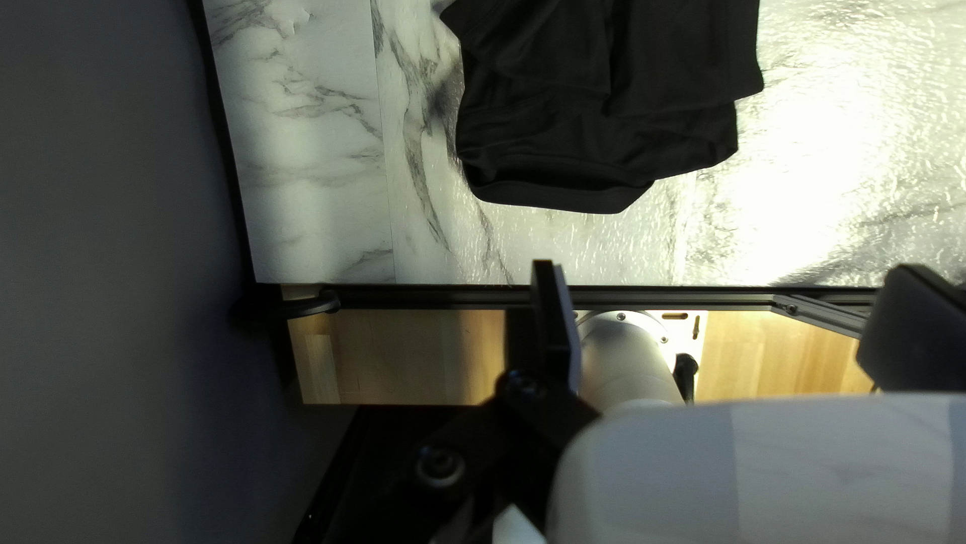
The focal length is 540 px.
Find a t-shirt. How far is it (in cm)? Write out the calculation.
Position in the image: (609, 80)
Opposite edges: (460, 106), (733, 106)
Size in pixels = 733 − 460 = 273 px
True size ≈ 24.8 cm
Depth = focal length × true size ÷ size in pixels = 540 × 24.8 ÷ 273 = 49.1 cm
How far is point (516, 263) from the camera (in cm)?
58.2
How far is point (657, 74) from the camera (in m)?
0.48
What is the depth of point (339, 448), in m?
0.92
